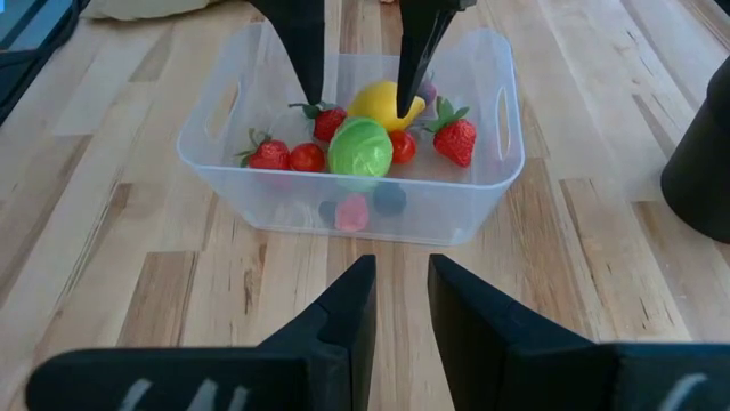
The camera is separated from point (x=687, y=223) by 0.265 m.
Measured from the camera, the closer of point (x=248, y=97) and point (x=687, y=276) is point (x=687, y=276).
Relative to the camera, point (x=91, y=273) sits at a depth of 0.258 m.
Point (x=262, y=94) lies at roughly 0.325 m from the camera.
